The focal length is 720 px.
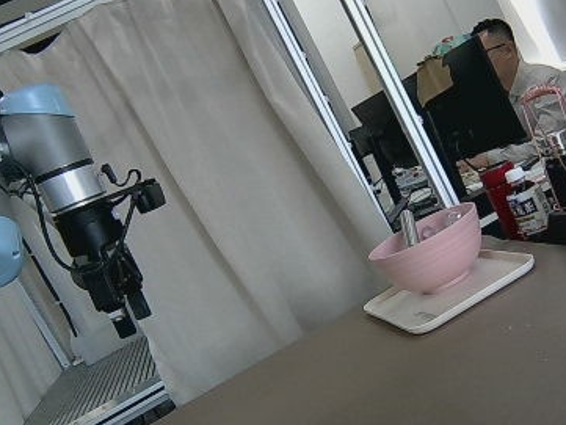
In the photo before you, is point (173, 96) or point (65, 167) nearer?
point (65, 167)

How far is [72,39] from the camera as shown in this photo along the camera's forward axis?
1.935 meters

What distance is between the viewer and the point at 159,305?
1.915 meters

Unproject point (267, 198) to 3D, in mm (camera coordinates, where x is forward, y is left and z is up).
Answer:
(1942, 40, 37)

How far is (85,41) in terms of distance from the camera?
192.5cm

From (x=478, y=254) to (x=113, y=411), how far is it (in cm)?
111.8

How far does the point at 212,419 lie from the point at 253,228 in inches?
33.34

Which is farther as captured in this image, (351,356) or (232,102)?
(232,102)

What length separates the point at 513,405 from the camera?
2.180 ft

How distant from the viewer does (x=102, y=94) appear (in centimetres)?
194.9

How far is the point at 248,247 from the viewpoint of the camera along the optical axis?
1936 millimetres

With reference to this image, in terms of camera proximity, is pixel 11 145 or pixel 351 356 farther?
pixel 351 356

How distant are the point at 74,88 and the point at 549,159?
1.246 meters

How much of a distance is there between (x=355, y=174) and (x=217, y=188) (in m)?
0.368

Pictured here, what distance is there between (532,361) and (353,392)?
0.898 ft

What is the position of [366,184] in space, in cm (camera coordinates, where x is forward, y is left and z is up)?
(201.1, -23.1, 7.9)

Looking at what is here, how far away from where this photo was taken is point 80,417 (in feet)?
6.320

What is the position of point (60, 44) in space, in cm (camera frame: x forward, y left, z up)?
(193.9, 55.8, 42.2)

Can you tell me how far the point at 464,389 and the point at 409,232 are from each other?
495 millimetres

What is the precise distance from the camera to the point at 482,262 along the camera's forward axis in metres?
1.183

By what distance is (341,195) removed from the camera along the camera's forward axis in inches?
76.00

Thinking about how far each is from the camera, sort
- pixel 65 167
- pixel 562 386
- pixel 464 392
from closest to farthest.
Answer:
pixel 562 386
pixel 464 392
pixel 65 167

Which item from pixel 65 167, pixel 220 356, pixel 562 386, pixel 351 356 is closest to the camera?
pixel 562 386
